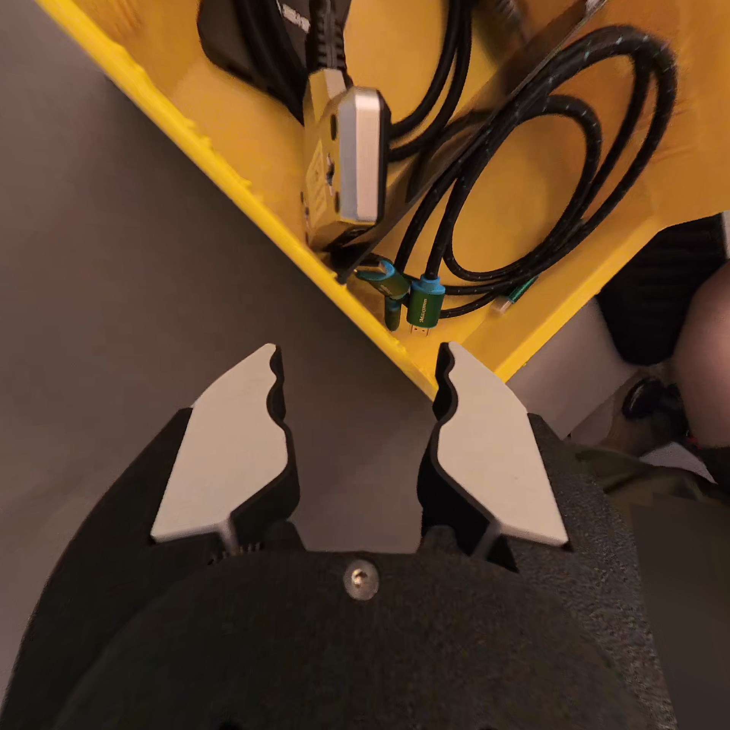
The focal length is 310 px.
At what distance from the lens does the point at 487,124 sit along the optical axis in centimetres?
12.8

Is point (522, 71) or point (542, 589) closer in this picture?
point (542, 589)

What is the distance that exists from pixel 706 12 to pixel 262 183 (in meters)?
0.220

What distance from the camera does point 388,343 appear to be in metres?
0.129

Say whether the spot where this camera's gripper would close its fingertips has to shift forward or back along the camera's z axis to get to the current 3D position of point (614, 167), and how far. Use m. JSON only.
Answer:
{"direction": "forward", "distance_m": 0.064}

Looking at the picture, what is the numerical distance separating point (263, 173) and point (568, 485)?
0.664 ft

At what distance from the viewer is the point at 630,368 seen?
0.346 m

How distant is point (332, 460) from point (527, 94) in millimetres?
255

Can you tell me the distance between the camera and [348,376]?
241 mm

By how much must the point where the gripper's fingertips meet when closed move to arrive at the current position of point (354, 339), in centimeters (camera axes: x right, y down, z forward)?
(-0.7, -1.1, 8.7)

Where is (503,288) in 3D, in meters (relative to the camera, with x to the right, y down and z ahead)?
(0.106, -0.059, 0.235)

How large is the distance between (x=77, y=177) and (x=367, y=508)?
312 mm

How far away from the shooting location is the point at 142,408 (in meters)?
0.202

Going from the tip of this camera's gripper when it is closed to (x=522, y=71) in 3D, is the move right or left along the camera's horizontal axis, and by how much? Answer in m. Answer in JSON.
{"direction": "right", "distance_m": 0.074}

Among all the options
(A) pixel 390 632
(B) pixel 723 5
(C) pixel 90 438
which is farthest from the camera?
(C) pixel 90 438

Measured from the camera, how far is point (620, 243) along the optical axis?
216 millimetres

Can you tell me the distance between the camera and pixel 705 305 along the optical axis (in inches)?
11.48

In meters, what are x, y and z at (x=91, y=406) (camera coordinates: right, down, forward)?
(-0.172, 0.026, 0.192)

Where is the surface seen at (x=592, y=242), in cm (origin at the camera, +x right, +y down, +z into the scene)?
(17.3, -9.4, 23.3)

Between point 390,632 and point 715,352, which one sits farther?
point 715,352

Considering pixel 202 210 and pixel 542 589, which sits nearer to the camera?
pixel 542 589

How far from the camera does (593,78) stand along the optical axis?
0.573 feet

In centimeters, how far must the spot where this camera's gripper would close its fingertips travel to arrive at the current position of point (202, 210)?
12.5

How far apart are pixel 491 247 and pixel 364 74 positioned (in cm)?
13.7

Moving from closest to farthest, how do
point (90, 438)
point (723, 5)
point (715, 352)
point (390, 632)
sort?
point (390, 632) → point (723, 5) → point (90, 438) → point (715, 352)

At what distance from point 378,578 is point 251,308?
184 millimetres

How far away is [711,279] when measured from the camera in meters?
0.292
